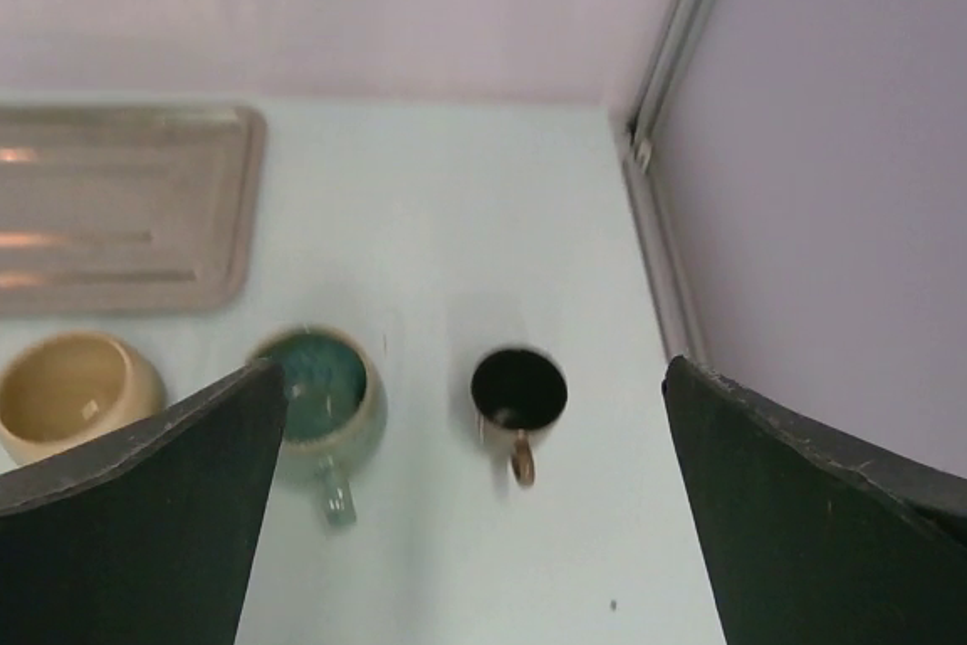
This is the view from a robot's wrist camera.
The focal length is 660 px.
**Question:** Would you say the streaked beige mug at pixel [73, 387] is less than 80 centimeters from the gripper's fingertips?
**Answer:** yes

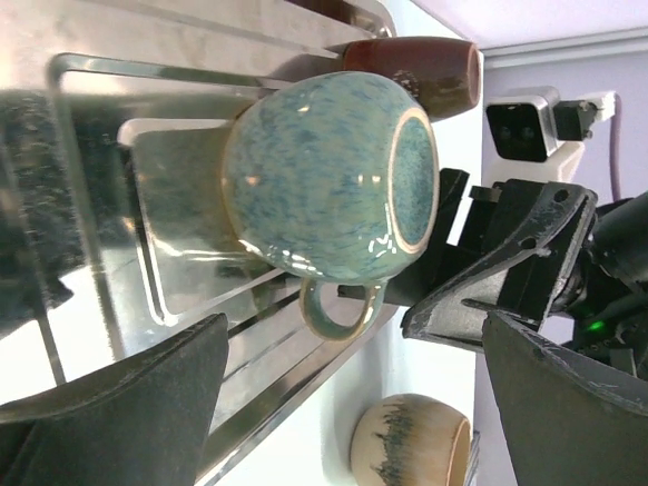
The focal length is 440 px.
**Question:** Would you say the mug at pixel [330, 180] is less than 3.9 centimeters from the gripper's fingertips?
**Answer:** no

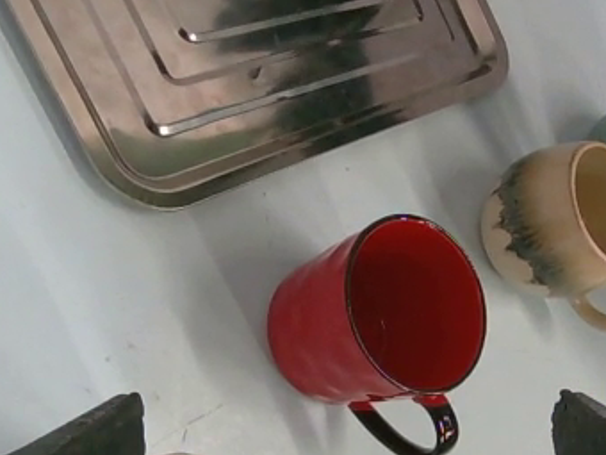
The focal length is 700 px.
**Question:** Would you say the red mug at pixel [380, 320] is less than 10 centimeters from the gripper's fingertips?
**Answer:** no

